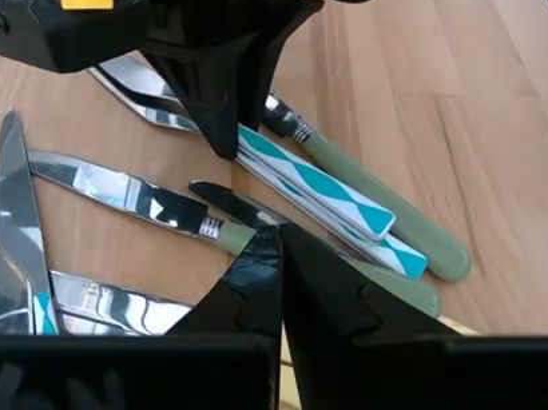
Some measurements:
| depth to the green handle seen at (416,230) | 20.2 cm |
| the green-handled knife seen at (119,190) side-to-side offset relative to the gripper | 6.7 cm to the left |
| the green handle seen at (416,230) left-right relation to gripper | Right |
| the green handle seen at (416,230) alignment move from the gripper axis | 7.5 cm to the right, 3.9 cm down |
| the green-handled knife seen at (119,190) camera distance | 21.2 cm |
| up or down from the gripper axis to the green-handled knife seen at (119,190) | Down |
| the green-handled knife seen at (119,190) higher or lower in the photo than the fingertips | Higher |
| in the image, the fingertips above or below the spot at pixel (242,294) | Above |
